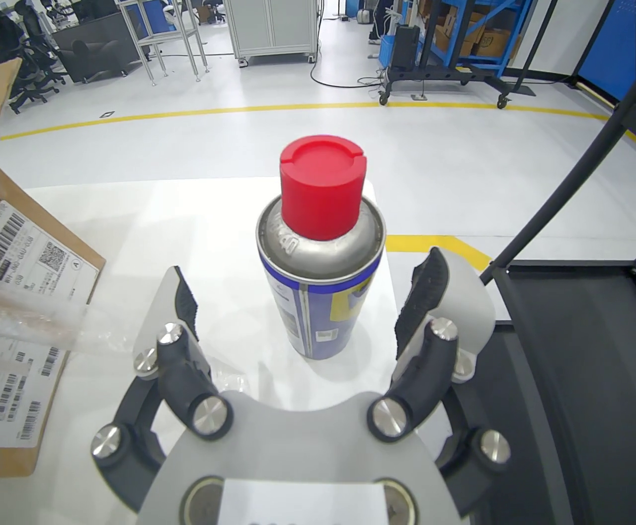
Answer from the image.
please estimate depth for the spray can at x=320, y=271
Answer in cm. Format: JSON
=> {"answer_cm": 10.2}
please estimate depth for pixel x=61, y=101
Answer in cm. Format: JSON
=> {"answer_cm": 272.2}
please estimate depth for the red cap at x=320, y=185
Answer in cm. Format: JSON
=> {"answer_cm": 8.1}
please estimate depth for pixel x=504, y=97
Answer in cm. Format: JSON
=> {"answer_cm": 172.7}
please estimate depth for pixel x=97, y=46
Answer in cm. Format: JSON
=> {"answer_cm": 272.6}
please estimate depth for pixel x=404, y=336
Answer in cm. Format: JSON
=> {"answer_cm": 9.3}
